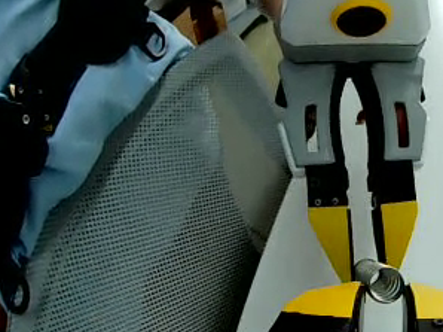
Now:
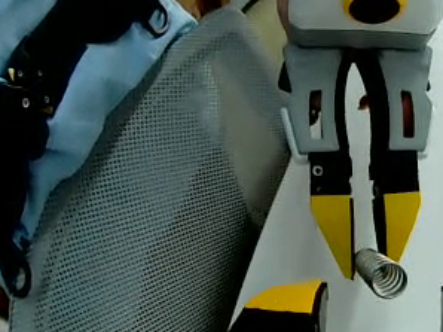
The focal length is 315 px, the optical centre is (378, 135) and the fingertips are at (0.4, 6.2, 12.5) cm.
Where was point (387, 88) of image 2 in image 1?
[381, 100]
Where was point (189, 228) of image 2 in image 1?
[191, 250]
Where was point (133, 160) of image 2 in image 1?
[132, 182]
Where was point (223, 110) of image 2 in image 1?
[222, 134]
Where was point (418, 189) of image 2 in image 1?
[415, 198]
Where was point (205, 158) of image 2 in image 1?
[205, 181]
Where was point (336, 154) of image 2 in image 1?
[332, 166]
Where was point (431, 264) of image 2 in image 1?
[432, 272]
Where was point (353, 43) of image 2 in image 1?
[345, 58]
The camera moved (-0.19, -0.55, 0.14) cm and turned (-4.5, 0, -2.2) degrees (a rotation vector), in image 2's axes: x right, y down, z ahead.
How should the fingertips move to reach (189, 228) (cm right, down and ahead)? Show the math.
Match in image 1: (191, 250)
Lens distortion: too large to triangulate
Depth ≈ 24.3 cm
Right of the camera ≈ -17.3 cm
Down from the camera ≈ 8.6 cm
From the fingertips = (right, down, depth) - fingertips = (-17.3, 8.6, 24.3) - (0.4, 6.2, 12.5) = (-17.7, 2.4, 11.8) cm
Between the fingers? no
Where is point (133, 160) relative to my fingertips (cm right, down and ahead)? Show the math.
Match in image 1: (132, 182)
Lens distortion: too large to triangulate
Depth ≈ 19.6 cm
Right of the camera ≈ -19.6 cm
Down from the camera ≈ 2.0 cm
From the fingertips = (right, down, depth) - fingertips = (-19.6, 2.0, 19.6) - (0.4, 6.2, 12.5) = (-20.0, -4.2, 7.1) cm
Between the fingers? no
